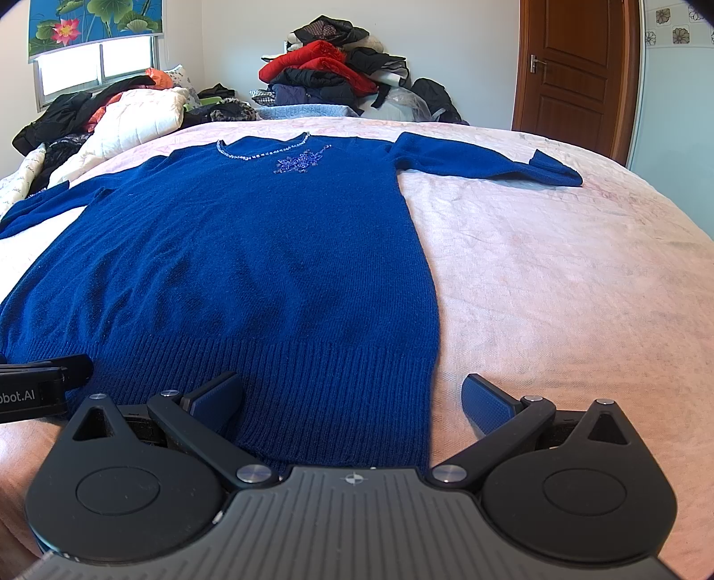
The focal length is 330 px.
How far is the spot at pixel [565, 342] from me, looking through this camera? 16 centimetres
The spot at pixel [418, 26] and the spot at pixel [562, 65]: distance? 100 centimetres
How far is the spot at pixel [418, 26] from me, looking through this camera? 160 centimetres
depth from camera for the spot at pixel [562, 65] 146 centimetres
closer to camera: the spot at pixel [505, 57] or the spot at pixel [202, 50]? The spot at pixel [505, 57]
Tell me how far into the scene the spot at pixel [452, 254] sits, measured from the camera. 23 centimetres
what is distance of the spot at pixel [265, 28] to the camera 185 centimetres
